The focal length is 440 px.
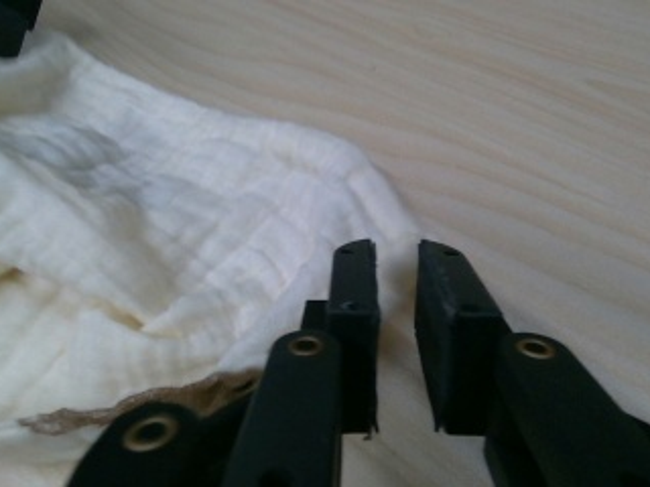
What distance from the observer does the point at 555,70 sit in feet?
0.58

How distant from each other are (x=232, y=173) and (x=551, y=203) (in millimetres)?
113

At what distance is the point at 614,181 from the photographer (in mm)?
143

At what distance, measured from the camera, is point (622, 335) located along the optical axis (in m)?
0.12

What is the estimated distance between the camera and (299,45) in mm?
212

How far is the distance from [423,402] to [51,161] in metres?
0.15

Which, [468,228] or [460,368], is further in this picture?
[468,228]

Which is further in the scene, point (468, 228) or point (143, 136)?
point (143, 136)

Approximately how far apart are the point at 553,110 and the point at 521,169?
0.03 m

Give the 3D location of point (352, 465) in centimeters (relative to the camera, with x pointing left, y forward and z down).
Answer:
(-0.7, 11.1, 5.6)

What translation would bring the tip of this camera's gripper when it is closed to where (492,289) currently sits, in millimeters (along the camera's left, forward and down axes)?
(-35, 18, 7)

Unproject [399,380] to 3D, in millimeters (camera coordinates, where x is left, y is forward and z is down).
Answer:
(-21, 120, 38)

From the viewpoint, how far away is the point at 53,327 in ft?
0.42

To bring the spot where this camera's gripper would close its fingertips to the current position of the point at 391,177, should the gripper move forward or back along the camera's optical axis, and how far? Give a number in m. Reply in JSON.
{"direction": "forward", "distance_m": 0.048}

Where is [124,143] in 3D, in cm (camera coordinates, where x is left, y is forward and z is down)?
(8.3, 18.8, -4.2)

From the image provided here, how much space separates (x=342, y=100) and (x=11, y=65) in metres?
0.15

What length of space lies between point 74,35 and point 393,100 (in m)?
0.19

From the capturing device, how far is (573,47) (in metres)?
0.18

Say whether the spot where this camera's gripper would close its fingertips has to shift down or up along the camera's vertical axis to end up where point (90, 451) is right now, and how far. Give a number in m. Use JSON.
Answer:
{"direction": "down", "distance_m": 0.019}

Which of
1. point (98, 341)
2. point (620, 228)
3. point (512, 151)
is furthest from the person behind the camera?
point (512, 151)

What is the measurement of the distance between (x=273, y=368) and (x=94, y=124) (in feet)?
0.58

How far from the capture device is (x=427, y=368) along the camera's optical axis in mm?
85

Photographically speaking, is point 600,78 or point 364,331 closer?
point 364,331

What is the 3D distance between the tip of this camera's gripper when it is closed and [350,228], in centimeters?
2.9

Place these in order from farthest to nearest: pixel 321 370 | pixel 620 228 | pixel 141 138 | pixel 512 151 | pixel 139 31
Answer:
1. pixel 139 31
2. pixel 141 138
3. pixel 512 151
4. pixel 620 228
5. pixel 321 370

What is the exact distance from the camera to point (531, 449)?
5.2cm

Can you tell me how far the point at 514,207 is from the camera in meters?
0.14
